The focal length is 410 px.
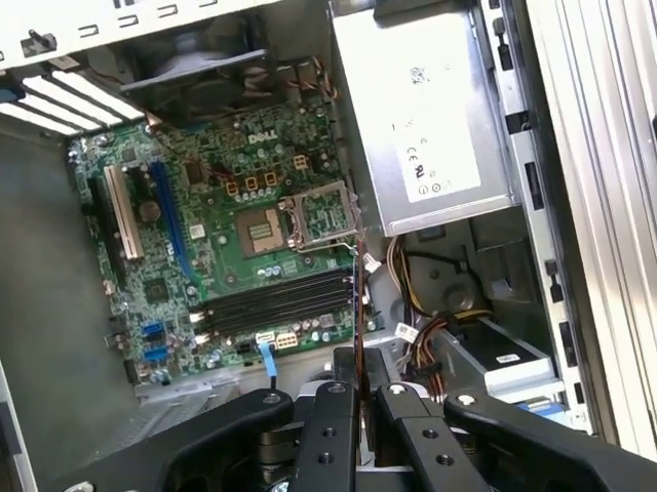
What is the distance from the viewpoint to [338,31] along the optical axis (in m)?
0.229

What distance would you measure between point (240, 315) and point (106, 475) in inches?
11.99

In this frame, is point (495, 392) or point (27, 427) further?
point (27, 427)

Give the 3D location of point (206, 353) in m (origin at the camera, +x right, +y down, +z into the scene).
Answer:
(-0.117, 0.098, 0.387)

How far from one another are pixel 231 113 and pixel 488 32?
0.637 feet

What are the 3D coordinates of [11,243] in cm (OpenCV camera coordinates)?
(-23.3, -0.5, 29.4)

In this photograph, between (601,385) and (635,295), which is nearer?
(601,385)

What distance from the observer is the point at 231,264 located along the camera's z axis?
1.251ft

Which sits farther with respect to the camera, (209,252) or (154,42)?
(209,252)

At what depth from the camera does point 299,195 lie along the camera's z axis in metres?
0.366

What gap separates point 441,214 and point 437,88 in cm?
7.2

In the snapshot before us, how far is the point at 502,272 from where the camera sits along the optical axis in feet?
0.787

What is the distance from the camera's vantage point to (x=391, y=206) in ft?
0.769

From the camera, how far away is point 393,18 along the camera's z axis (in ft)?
0.747

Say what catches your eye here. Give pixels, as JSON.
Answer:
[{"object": "ram", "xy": [356, 296]}]

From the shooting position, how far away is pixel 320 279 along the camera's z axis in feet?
1.232

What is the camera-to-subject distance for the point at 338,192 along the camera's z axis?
0.372 metres

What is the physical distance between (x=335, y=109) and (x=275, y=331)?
0.703 ft
